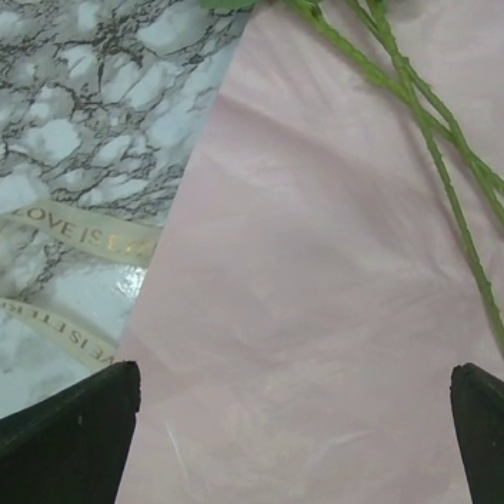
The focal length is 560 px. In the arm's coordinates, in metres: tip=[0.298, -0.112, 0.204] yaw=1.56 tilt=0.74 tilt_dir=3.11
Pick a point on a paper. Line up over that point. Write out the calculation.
Paper: pixel (307, 313)
Where the gripper would land: (301, 293)
Gap right in the image ~ 0.003 m
Gap up in the image ~ -0.012 m
Image right, in the arm's axes = (cos(yaw), sin(yaw)) = (cos(1.56), sin(1.56)) = (0.011, 1.000)
Image up, in the arm's axes = (-sin(yaw), cos(yaw)) = (-1.000, 0.011)
Move = gap right * image right + gap up * image up = 0.003 * (0.011, 1.000) + (-0.012) * (-1.000, 0.011) = (0.012, 0.003) m
New position = tip + move = (0.298, -0.112) + (0.012, 0.003) = (0.310, -0.109) m
Distance to move = sqrt(0.012**2 + 0.003**2) = 0.012 m
Lined up before moving (within 0.02 m)? 0.012 < 0.02, so yes
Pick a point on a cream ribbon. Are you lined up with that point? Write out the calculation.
Cream ribbon: pixel (107, 237)
Where the gripper would land: (301, 293)
Gap right in the image ~ -0.112 m
Gap up in the image ~ 0.034 m
Image right, in the arm's axes = (cos(yaw), sin(yaw)) = (cos(1.56), sin(1.56)) = (0.011, 1.000)
Image up, in the arm's axes = (-sin(yaw), cos(yaw)) = (-1.000, 0.011)
Move = gap right * image right + gap up * image up = -0.112 * (0.011, 1.000) + 0.034 * (-1.000, 0.011) = (-0.035, -0.112) m
New position = tip + move = (0.298, -0.112) + (-0.035, -0.112) = (0.263, -0.224) m
Distance to move = sqrt((-0.035)**2 + (-0.112)**2) = 0.117 m
Lined up (within 0.02 m)? 0.117 >= 0.02, so no
